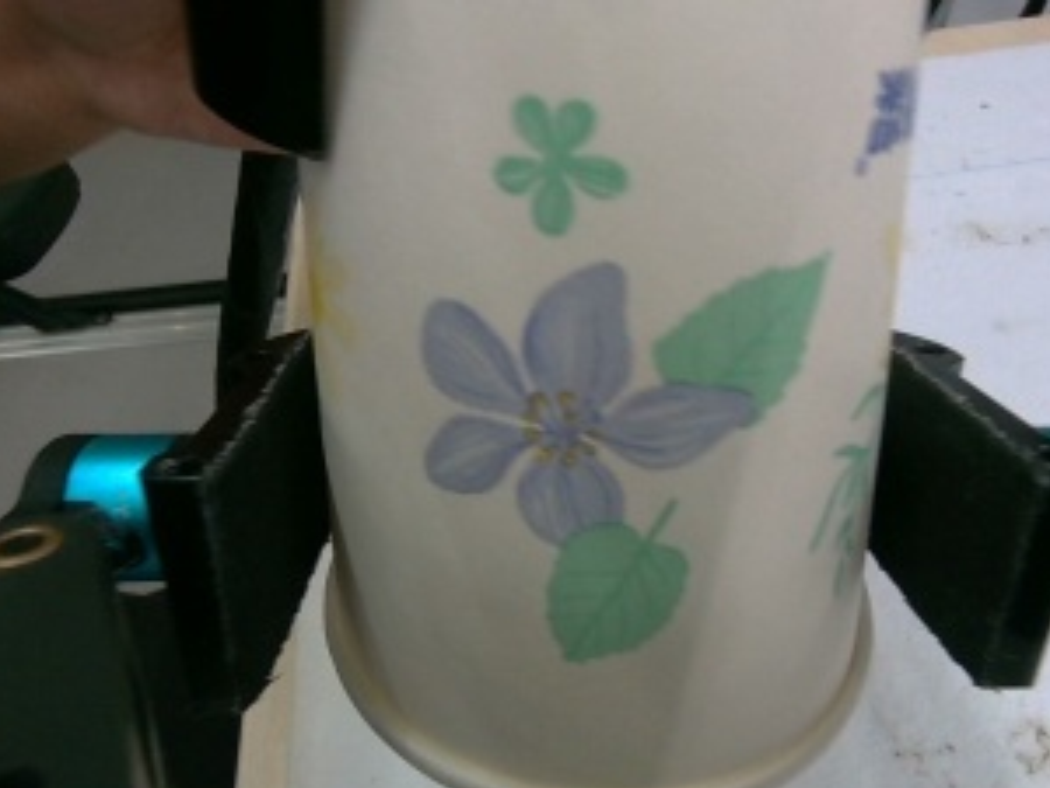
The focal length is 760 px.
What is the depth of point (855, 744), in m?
0.176
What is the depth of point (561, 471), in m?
0.074
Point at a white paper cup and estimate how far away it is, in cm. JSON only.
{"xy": [603, 187], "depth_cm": 6.5}
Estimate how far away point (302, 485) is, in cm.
9.5
